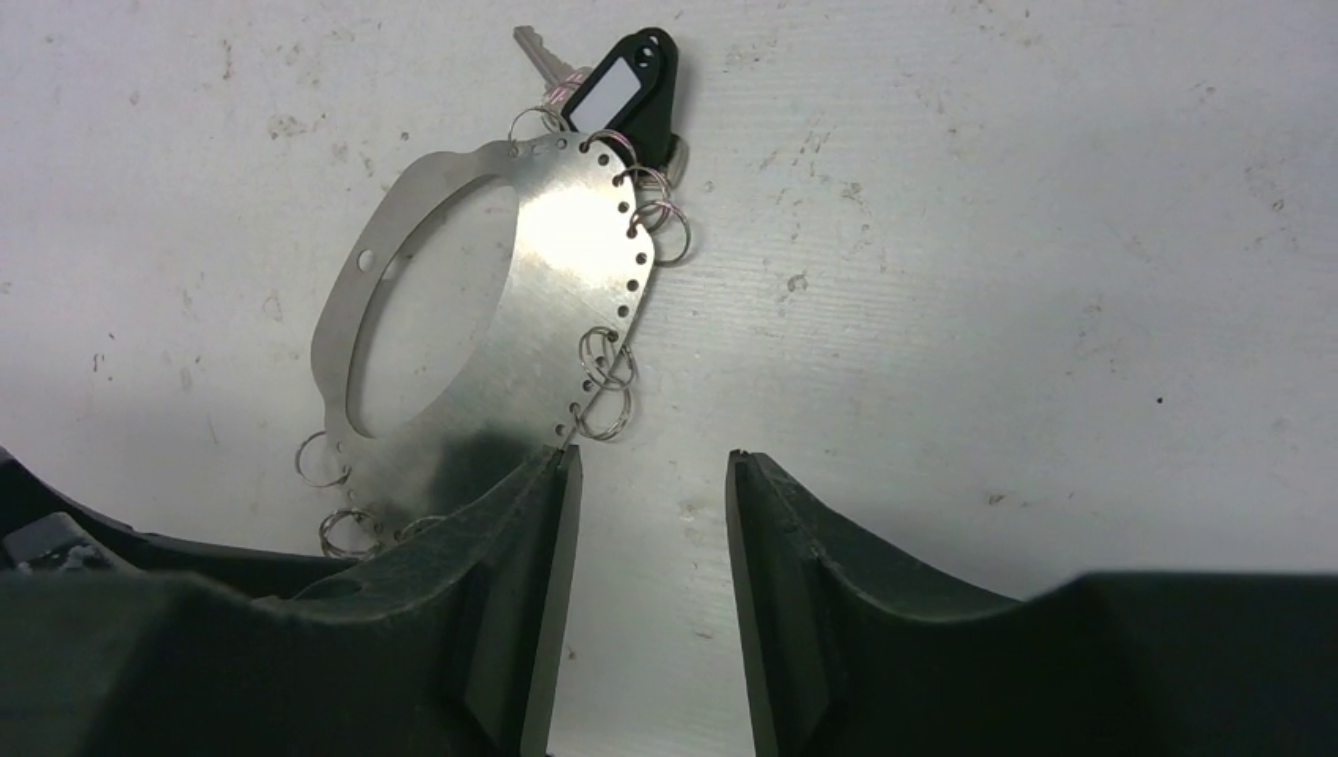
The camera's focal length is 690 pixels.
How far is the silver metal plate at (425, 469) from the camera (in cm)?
26.8
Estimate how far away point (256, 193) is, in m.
0.302
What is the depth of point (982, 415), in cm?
20.3
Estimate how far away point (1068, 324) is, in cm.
19.7
